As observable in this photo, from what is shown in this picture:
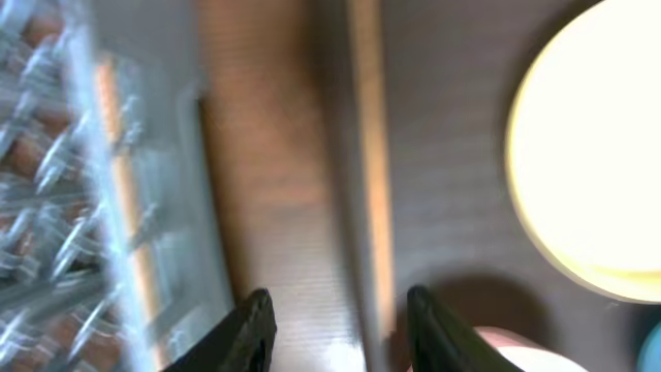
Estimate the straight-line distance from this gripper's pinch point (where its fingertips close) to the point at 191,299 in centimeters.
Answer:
10.3

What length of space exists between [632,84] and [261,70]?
0.23 metres

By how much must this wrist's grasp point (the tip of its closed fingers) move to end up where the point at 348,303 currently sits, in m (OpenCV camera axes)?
(0.012, 0.045, 0.131)

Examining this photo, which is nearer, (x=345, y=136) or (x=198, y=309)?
(x=198, y=309)

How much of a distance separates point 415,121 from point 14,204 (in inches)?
10.58

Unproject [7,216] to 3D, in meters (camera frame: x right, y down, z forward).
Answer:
(-0.214, 0.019, 0.218)

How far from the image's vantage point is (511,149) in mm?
211

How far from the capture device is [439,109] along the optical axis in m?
0.22

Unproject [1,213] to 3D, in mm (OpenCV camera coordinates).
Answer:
(-217, 17, 218)

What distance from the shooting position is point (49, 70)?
0.22m

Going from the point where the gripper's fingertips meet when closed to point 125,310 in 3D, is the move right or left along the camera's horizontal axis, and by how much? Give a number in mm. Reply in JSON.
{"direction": "left", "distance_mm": 78}

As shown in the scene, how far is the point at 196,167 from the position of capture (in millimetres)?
197

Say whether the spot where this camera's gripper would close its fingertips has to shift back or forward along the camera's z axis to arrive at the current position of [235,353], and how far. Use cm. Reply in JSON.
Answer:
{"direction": "back", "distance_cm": 3.1}

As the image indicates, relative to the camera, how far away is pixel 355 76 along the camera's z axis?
0.22m

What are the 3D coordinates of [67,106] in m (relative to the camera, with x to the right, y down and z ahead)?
(-0.174, -0.053, 0.218)

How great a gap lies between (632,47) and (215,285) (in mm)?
291

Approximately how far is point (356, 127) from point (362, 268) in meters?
0.09

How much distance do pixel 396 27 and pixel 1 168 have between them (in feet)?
0.90

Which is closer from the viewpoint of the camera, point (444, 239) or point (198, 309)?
point (198, 309)

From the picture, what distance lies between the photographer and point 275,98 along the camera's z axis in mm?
220

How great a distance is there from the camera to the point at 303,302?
0.748 feet

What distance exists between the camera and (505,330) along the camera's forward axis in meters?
0.23

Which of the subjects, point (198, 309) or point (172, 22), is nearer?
point (198, 309)

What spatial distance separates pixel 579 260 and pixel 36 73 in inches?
14.75

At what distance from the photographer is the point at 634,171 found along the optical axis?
0.699 feet
